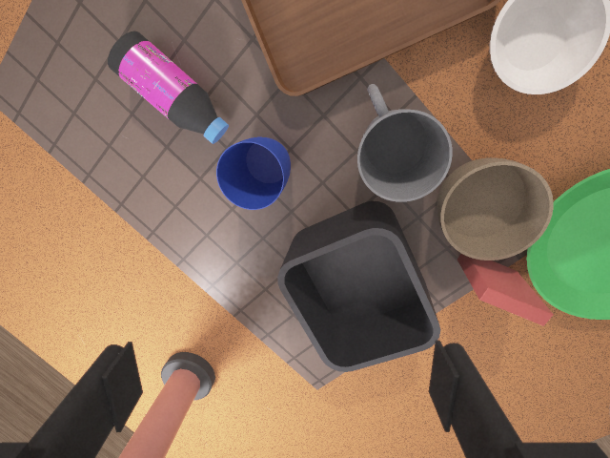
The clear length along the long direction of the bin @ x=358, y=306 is 0.15 m.
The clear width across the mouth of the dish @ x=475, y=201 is 0.11 m.
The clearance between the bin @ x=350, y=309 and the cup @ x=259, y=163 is 0.07 m.
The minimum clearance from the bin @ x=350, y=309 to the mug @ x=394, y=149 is 0.03 m.
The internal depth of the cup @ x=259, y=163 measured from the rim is 0.08 m.
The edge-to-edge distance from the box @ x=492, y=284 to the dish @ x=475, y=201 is 0.01 m.
